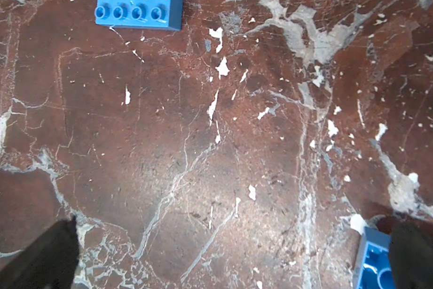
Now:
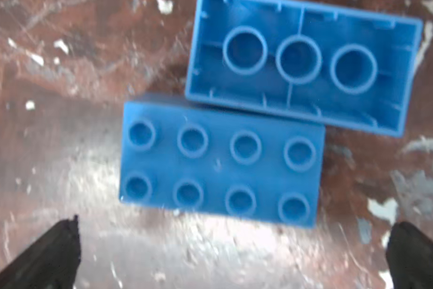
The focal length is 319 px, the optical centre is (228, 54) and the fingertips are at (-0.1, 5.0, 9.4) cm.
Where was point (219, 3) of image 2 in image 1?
out of view
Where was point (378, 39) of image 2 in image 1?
out of view
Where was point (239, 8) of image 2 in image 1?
out of view
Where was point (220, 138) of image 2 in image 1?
out of view
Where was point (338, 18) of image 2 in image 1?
out of view
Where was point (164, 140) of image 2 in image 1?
out of view
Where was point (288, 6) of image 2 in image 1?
out of view
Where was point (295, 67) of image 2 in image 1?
out of view
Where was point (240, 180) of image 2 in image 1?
[136, 4]
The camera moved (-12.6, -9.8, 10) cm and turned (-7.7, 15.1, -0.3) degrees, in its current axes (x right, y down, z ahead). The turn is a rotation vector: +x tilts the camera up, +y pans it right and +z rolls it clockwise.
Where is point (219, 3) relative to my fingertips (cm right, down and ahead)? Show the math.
Match in image 1: out of view, so can't triangulate
Depth by eye: about 9.7 cm
Right of the camera: about -0.3 cm
Down from the camera: about -1.4 cm
Offset = (right, down, depth) - fingertips = (-0.3, -1.4, 9.7) - (-0.1, 5.0, 9.4) = (-0.2, -6.4, 0.3) cm
Between the fingers? no
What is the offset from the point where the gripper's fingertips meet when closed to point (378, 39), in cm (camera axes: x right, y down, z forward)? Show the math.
Match in image 1: out of view, so can't triangulate
Depth by eye: about 9.5 cm
Right of the camera = (x - centre x) * depth / focal length = (378 - 228) * 9.5 / 319 = 4.5 cm
Down from the camera = (y - centre y) * depth / focal length = (39 - 54) * 9.5 / 319 = -0.4 cm
Offset = (right, down, depth) - fingertips = (4.5, -0.4, 9.5) - (-0.1, 5.0, 9.4) = (4.6, -5.4, 0.1) cm
Between the fingers? no
